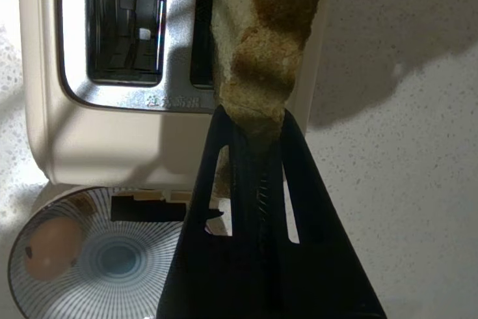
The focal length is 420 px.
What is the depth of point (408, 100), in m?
0.38
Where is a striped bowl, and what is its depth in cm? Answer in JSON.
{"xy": [99, 302], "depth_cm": 37.8}
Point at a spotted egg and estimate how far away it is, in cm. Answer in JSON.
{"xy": [53, 247], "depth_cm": 33.7}
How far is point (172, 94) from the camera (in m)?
0.18
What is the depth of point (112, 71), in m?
0.17
